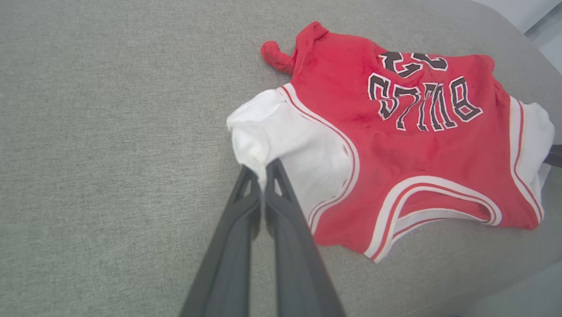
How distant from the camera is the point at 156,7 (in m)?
0.28

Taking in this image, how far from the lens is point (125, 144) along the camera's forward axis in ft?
0.67

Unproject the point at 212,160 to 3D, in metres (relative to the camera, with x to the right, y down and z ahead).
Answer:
(-0.060, 0.002, 0.216)

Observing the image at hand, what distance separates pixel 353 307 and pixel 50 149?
0.926 feet

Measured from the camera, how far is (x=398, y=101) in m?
0.27

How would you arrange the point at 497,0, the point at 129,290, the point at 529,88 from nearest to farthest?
the point at 129,290, the point at 529,88, the point at 497,0

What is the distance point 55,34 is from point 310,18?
30.2 centimetres

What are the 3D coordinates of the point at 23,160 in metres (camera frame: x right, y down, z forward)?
(-0.203, 0.002, 0.181)

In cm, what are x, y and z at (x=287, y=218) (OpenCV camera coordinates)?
(0.2, 1.7, 7.4)

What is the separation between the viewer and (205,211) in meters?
0.20

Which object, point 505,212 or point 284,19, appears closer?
point 505,212

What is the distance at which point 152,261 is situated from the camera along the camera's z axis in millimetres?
181

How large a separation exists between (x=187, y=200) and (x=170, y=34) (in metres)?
0.19

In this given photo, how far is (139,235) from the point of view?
18.4cm

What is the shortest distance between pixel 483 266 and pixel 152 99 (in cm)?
37.6

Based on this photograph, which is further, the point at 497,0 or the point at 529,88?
the point at 497,0

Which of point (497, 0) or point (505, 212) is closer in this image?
point (505, 212)

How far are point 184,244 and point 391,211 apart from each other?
0.584 feet

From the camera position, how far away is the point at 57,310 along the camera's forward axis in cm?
15.8

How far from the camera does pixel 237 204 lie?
0.259ft

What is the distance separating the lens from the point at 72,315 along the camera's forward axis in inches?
6.27

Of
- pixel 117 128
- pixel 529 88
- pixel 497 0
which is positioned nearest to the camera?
pixel 117 128

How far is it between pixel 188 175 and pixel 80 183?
0.08 metres
